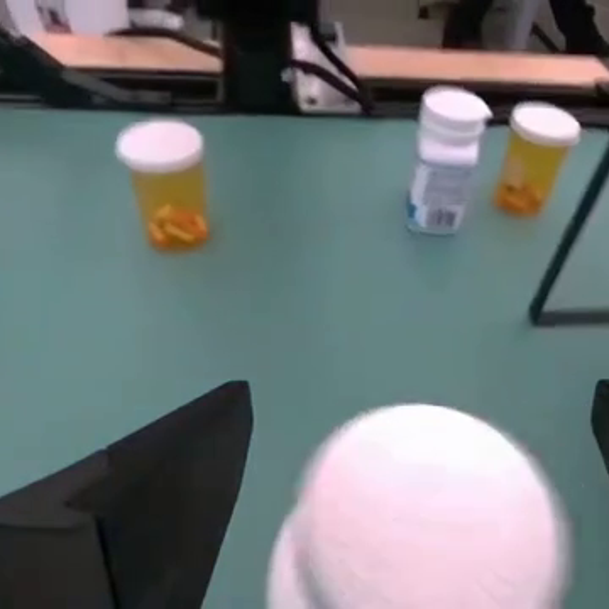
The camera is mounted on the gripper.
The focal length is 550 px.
Suppose the fingers open to 0.6 in. Is the bottle at pixel [454, 117] too wide to slip between them?
[a] Yes
[b] No

a

For the bottle at pixel [454, 117] to end up horizontally centred in the image, which way sideways does it need to move?
[a] left
[b] right

a

